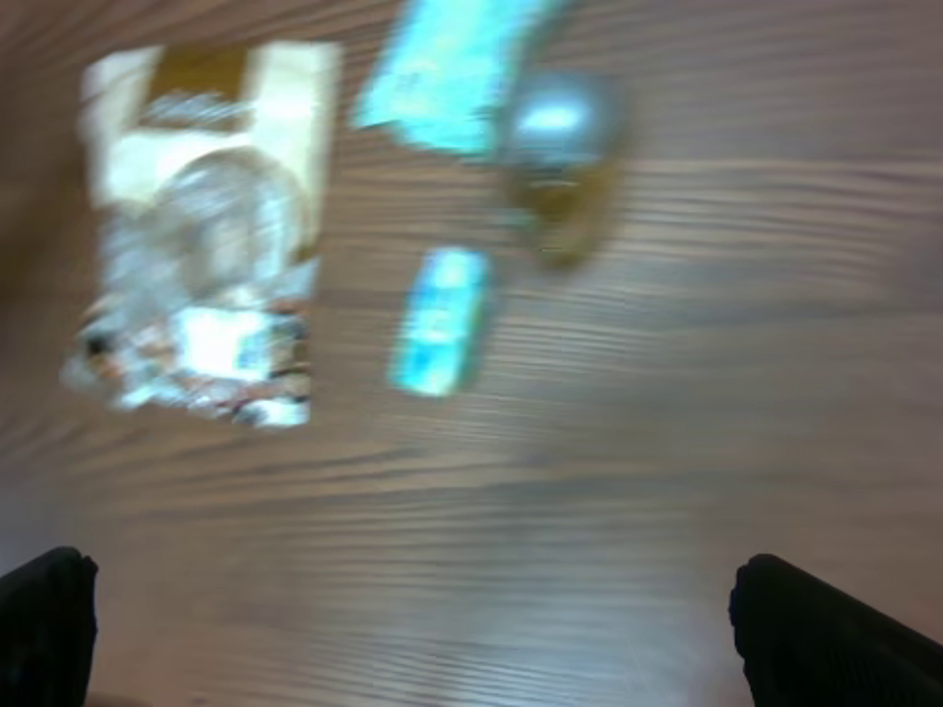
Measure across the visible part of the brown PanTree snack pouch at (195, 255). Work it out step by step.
Physical size ≈ 21.6 cm
Endpoints: (182, 406), (214, 50)
Size in the image = sqrt((214 - 182)^2 + (406 - 50)^2) = 357 px
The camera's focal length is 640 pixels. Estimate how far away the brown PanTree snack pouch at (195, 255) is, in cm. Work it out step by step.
Distance = focal length * physical size / size in the image = 640 * 21.6 / 357 = 38.7 cm
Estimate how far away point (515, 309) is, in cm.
35.8
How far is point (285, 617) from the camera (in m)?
0.393
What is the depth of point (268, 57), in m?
0.381
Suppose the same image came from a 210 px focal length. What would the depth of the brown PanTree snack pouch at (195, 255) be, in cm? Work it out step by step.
Distance = focal length * physical size / size in the image = 210 * 21.6 / 357 = 12.7 cm
